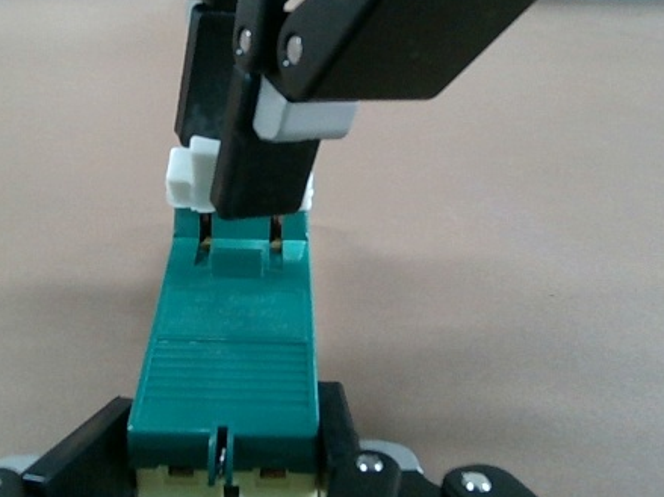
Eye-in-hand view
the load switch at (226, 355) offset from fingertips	right: 0.2 centimeters; up: 2.6 centimeters; back: 2.2 centimeters
